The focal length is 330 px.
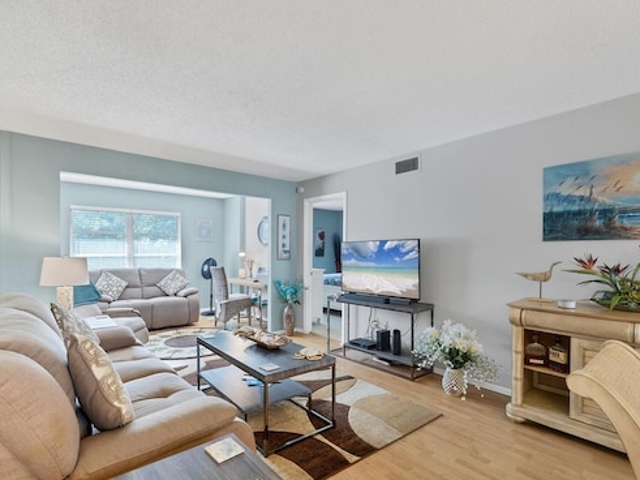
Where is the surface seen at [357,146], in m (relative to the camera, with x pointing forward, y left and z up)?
(3.71, -0.39, 1.01)

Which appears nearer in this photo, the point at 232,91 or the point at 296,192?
the point at 232,91

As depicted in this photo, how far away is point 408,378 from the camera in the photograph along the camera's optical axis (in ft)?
11.3

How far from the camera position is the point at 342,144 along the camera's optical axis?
3.61 m

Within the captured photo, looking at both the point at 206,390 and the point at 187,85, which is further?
the point at 206,390

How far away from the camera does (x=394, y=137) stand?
11.3ft

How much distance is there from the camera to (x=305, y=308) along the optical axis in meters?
5.29

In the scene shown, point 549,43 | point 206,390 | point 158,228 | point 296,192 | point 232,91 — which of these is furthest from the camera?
point 158,228

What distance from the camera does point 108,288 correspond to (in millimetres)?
5192

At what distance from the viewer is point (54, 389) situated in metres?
1.03

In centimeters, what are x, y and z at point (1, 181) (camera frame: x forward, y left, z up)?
(292, 301, 55)

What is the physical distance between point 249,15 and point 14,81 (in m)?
1.78

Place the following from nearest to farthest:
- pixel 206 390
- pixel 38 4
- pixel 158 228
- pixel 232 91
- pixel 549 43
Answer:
pixel 38 4, pixel 549 43, pixel 232 91, pixel 206 390, pixel 158 228

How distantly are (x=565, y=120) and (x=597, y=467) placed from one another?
2537mm

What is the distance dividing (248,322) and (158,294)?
67.4 inches

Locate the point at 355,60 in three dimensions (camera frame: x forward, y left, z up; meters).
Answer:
(2.06, -0.20, 1.07)

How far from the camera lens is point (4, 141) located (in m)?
2.96

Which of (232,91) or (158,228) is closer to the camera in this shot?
(232,91)

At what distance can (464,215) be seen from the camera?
351cm

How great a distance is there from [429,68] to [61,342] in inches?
106

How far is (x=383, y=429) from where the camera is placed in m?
2.44

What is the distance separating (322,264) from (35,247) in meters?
6.08

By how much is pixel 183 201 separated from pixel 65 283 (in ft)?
13.6
